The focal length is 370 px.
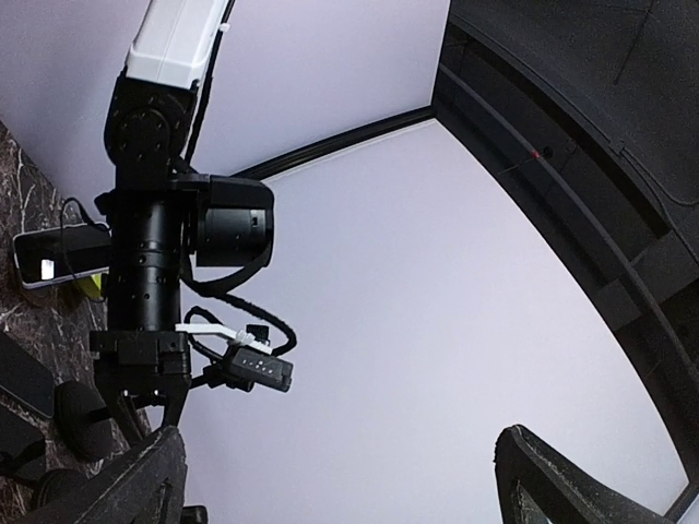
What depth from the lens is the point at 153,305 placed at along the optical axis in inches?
9.13

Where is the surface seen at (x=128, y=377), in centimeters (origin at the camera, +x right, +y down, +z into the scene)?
(-13.2, 7.2, 20.1)

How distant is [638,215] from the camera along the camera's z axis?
2.132 metres

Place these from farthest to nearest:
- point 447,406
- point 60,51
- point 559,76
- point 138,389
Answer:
point 559,76
point 447,406
point 60,51
point 138,389

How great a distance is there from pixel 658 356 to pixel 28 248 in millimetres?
3435

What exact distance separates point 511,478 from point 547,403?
0.689m

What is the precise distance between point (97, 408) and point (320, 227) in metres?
0.579

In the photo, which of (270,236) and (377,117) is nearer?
(270,236)

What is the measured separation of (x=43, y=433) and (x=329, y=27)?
0.820m

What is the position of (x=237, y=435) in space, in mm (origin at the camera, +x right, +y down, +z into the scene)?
(-185, 313, 614)

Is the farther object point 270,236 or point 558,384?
point 558,384

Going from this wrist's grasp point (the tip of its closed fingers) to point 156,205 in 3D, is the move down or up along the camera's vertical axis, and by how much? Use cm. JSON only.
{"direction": "up", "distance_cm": 9.3}

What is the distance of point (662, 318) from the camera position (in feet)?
5.250

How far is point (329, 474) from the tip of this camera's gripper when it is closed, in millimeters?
584

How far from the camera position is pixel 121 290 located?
8.99 inches

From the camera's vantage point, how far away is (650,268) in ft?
5.883

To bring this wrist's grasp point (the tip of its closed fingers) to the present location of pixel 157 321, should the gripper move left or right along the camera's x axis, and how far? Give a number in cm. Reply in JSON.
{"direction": "left", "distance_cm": 12.4}

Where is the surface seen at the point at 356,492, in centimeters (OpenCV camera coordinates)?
(3.0, 40.0, 56.6)

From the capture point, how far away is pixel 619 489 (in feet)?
1.694

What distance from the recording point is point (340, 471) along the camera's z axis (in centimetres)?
58.5

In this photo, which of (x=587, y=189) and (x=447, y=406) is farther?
(x=587, y=189)

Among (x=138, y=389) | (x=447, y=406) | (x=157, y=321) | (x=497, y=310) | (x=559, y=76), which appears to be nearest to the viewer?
(x=138, y=389)

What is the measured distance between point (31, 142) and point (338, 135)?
0.718 m

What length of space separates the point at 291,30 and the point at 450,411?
0.785m

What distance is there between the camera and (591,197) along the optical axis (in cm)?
252.5

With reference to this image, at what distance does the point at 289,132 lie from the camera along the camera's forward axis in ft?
2.819

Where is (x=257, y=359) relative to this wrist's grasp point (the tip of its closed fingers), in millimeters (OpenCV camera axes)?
(-60, 19, 170)
